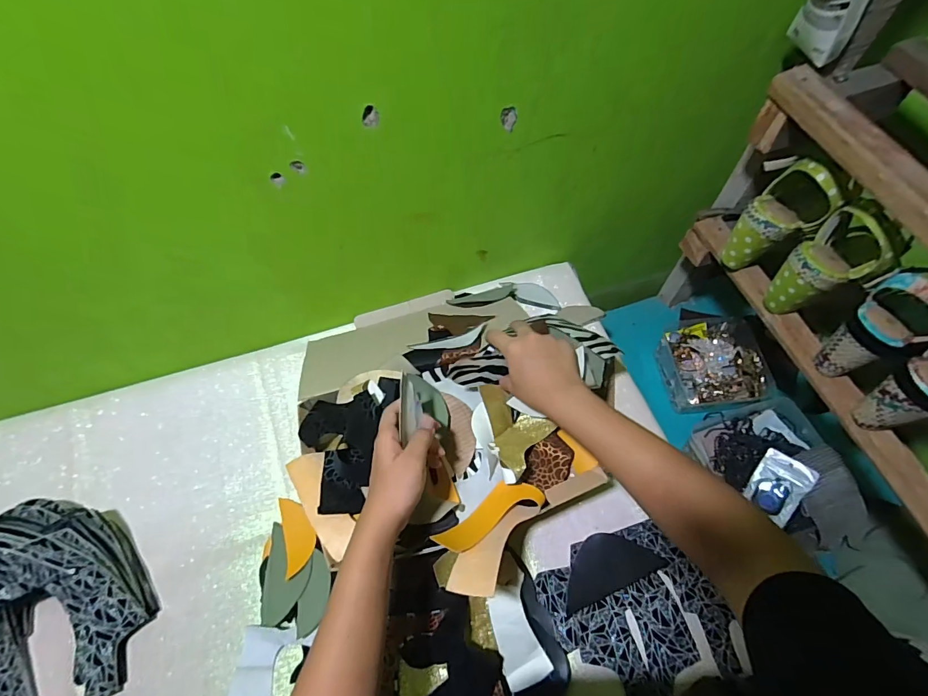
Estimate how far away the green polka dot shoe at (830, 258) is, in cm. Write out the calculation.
Edge pixels: (764, 294), (892, 239)
Physical span parallel to the image plane ≈ 16.5 cm
Apparent span = √((892 - 764)² + (294 - 239)²) = 139 px
Focal length ≈ 440 px
Distance from the camera = focal length × physical span / apparent span = 440 × 16.5 / 139 = 52.2 cm
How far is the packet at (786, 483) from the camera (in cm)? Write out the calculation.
Edge pixels: (797, 460), (761, 509)
Physical span parallel to the image plane ≈ 9.3 cm
Apparent span = √((797 - 761)² + (509 - 460)²) = 61 px
Distance from the camera = focal length × physical span / apparent span = 440 × 9.3 / 61 = 67.1 cm
